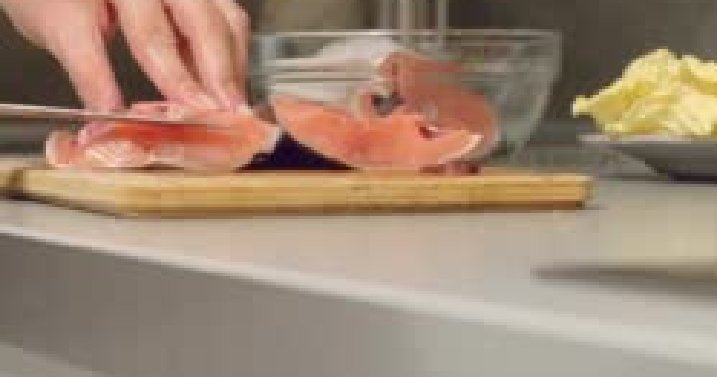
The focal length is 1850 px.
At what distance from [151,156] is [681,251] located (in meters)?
0.28

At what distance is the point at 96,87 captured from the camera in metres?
0.86

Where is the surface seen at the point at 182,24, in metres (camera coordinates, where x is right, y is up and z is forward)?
(-0.08, 0.08, 0.88)

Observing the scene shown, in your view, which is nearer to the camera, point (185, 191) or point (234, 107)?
point (185, 191)

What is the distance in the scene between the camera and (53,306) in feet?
1.82

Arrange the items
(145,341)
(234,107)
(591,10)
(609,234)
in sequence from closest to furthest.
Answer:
(145,341) → (609,234) → (234,107) → (591,10)

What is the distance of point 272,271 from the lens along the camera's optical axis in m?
0.47

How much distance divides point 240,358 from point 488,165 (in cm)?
45

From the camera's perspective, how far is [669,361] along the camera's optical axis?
334mm

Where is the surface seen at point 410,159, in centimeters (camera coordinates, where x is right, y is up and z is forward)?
(2, 1, 77)

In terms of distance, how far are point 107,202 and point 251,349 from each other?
25 centimetres

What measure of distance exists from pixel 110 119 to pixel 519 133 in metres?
0.27

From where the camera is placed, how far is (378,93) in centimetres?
85

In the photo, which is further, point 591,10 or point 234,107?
point 591,10

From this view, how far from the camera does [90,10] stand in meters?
0.89

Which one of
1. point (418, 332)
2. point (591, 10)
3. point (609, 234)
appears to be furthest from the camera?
point (591, 10)

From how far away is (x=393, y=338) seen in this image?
1.32 feet

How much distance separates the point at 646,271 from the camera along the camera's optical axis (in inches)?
18.4

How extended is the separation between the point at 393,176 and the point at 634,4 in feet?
2.98

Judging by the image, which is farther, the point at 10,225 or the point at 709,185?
the point at 709,185

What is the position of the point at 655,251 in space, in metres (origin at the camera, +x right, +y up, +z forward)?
(0.09, -0.02, 0.56)

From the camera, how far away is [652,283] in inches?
17.4

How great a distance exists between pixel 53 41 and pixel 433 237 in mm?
363
